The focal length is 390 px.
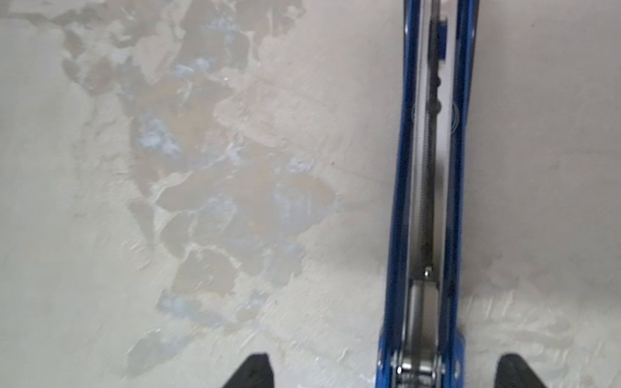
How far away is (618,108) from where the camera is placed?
129 mm

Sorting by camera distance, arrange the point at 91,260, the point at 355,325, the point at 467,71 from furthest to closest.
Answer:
the point at 91,260 > the point at 355,325 > the point at 467,71

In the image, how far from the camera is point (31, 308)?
0.215 meters

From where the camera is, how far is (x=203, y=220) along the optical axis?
18.7 centimetres

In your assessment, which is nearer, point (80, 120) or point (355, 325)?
point (355, 325)

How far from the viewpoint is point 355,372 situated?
16.0 centimetres

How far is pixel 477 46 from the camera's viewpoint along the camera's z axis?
0.149 metres

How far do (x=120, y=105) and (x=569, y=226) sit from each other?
0.206 m

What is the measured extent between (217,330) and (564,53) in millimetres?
179

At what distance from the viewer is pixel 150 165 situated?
0.198m

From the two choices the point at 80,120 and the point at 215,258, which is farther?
the point at 80,120

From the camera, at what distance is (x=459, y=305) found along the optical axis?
0.147 metres

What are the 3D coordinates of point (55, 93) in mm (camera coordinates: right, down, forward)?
(-124, -48, 220)

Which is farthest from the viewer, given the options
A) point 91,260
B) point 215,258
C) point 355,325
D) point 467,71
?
point 91,260

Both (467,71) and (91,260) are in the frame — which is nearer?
(467,71)

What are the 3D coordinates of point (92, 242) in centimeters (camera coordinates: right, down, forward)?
(-9.8, 2.0, 20.6)

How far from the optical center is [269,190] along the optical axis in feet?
0.581

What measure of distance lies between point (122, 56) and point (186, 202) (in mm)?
78

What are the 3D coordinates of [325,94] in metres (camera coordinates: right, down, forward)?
(0.008, -0.041, 0.171)

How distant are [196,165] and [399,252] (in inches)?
4.02

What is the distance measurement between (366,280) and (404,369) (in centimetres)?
3.9

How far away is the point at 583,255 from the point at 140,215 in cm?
18.9

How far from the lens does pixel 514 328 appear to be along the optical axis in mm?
140
